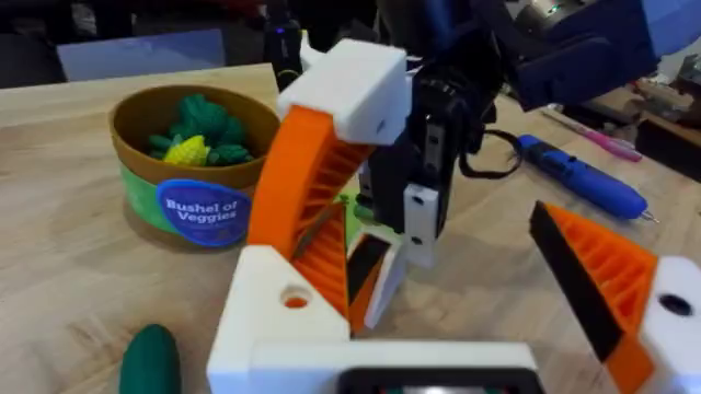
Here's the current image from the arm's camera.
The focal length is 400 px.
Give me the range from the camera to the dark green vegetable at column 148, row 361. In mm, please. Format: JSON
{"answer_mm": 239}
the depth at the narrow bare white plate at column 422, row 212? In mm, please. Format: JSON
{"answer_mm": 245}
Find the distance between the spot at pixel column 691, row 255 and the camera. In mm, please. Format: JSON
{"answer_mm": 549}
